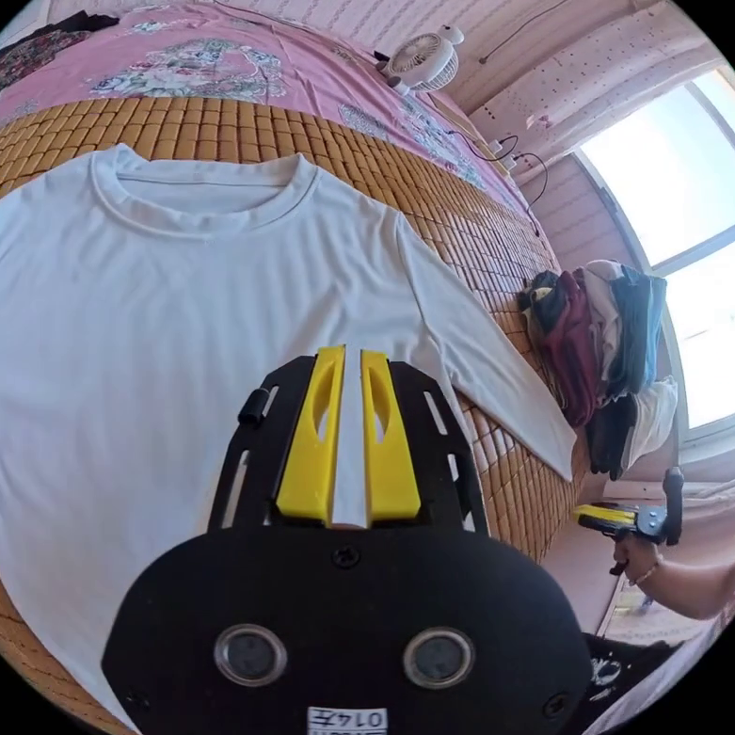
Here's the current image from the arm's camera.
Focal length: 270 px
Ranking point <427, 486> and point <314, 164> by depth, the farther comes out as point <314, 164>.
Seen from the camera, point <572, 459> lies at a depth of 470 millimetres.
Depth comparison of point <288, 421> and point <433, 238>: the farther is point <433, 238>.
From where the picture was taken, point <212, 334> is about 159 millimetres away.
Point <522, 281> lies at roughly 508 millimetres from the camera.
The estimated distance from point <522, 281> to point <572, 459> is 411 millimetres.
